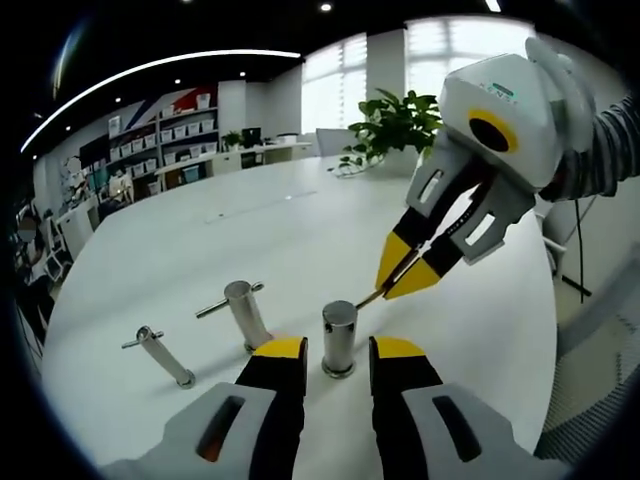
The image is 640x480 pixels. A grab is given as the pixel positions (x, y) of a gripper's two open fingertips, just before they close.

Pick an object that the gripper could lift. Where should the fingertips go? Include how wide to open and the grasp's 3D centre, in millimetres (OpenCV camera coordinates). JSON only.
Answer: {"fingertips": [[310, 356], [365, 327]], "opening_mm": 44, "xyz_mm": [4, 63, 129]}

